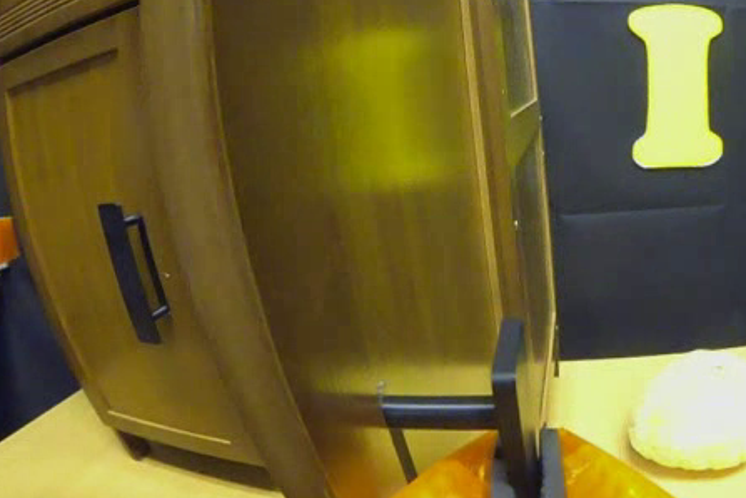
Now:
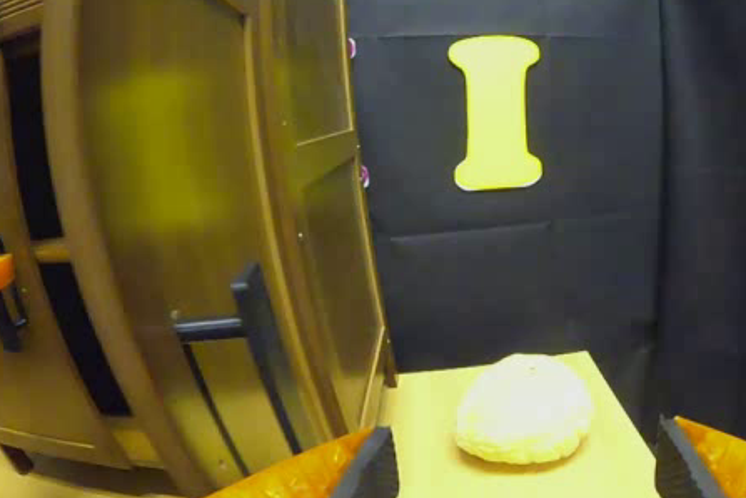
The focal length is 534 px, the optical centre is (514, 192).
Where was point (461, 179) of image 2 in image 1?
[639, 156]
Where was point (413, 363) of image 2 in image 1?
[576, 350]
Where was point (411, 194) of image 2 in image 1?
[590, 170]
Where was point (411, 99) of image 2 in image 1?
[589, 69]
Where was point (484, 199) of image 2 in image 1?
[662, 178]
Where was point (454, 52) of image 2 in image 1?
[634, 20]
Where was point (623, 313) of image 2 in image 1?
out of view
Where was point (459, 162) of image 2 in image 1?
[638, 138]
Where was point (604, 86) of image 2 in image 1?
out of view
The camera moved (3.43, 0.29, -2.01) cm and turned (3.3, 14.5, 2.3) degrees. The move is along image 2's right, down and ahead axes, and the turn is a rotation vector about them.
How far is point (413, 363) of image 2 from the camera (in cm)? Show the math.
Match in image 1: (576, 350)
Lens distortion: too large to triangulate
Depth ≈ 43.5 cm
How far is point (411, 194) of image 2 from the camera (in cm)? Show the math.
Match in image 1: (590, 170)
Lens distortion: small
Corrected for the turn = (590, 170) rotated by (-3.3, -14.5, -2.3) degrees = (454, 201)
Disparity in x = 454 - 411 = 43 px
Pixels from centre = 454 - 514 = -60 px
Depth = (focal length * move right - pixels from centre * move ahead) / disparity = (534 * 3.43 - (-60) * (-2.01)) / 43 = (1831.62 - 120.6) / 43 = 1711.02 / 43 = 39.8 cm
